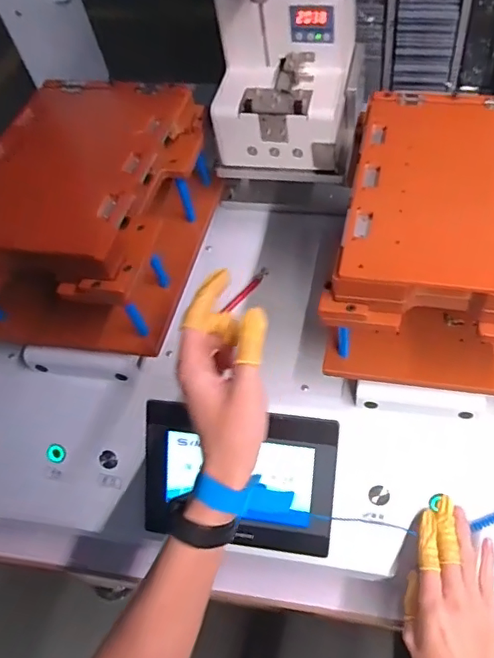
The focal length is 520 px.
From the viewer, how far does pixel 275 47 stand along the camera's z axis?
541 millimetres

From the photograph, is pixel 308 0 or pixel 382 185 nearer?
pixel 382 185

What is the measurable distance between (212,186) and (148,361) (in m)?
0.230

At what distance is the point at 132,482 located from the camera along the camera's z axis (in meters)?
0.574

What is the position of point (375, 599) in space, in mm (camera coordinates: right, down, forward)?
(149, 314, 580)

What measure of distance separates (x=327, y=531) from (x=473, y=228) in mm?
327

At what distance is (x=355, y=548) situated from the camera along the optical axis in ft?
1.697

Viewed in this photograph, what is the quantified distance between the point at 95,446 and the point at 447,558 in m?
0.383

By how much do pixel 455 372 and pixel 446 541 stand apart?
0.161 metres

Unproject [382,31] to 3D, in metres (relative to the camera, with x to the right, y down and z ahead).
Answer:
(0.319, -0.691, 1.215)

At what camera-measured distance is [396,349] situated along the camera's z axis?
48.5 centimetres

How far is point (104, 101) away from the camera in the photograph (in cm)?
55.9

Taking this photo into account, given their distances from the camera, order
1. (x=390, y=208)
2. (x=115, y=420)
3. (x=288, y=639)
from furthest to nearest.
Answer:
(x=288, y=639)
(x=115, y=420)
(x=390, y=208)

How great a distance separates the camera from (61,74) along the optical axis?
72.8 cm

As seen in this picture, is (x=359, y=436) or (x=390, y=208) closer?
(x=390, y=208)

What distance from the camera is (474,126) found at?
1.527ft

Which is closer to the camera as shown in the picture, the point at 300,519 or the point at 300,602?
the point at 300,519

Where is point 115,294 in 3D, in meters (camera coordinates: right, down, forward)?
(-0.109, -0.028, 0.467)

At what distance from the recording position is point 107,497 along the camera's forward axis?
0.591 meters

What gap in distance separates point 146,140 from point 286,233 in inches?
7.61

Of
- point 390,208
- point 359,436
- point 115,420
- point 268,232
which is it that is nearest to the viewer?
point 390,208

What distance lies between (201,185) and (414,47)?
0.898 m

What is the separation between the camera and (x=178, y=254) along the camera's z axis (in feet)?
1.992
